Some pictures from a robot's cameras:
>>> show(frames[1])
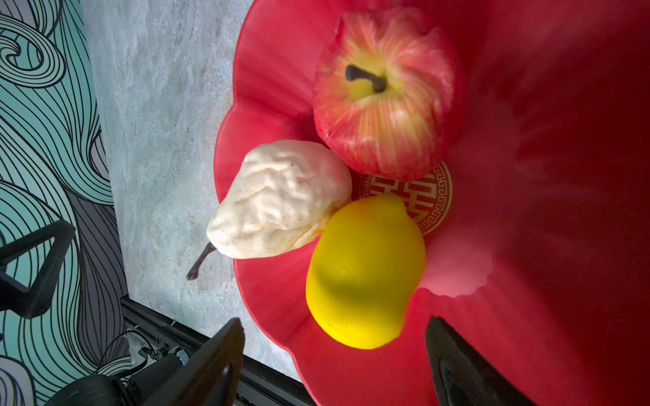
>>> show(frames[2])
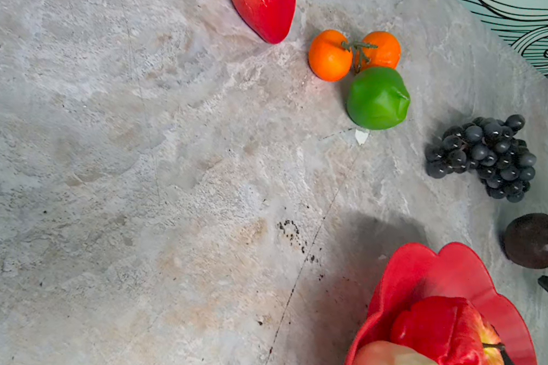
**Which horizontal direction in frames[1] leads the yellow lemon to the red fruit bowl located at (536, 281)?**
Right.

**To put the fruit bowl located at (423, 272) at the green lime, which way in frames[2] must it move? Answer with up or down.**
Up.

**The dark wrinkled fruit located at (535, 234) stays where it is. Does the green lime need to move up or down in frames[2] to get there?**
Down.

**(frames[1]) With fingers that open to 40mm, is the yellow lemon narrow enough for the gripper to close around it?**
No.

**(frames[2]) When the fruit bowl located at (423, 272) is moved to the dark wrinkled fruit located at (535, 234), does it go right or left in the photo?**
Right.

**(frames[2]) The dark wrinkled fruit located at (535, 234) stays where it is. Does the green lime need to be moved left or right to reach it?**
Right.

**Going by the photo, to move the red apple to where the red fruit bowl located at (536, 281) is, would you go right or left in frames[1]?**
Right.

